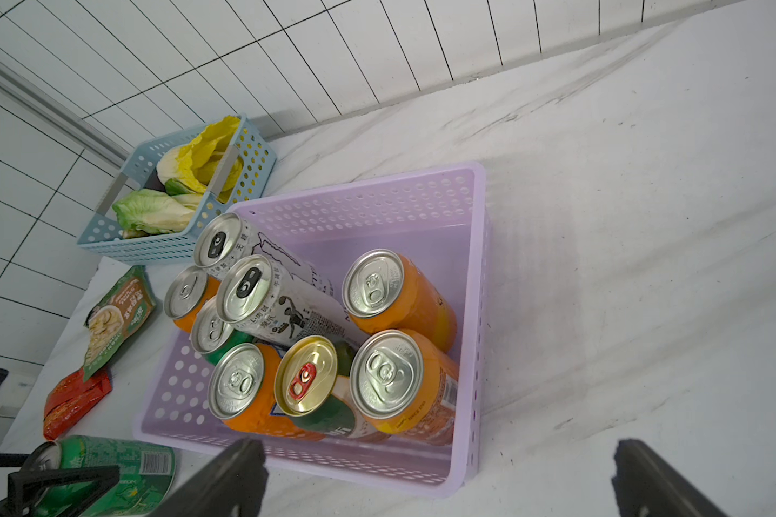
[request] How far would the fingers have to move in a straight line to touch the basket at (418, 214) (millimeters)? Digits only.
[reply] 335
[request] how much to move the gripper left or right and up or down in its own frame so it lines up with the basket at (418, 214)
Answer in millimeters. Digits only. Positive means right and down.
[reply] [-26, 63]
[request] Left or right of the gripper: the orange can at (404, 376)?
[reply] left
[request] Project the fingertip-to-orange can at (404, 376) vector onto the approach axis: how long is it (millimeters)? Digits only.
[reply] 115
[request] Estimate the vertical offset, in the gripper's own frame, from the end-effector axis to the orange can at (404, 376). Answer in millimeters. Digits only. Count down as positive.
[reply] 86
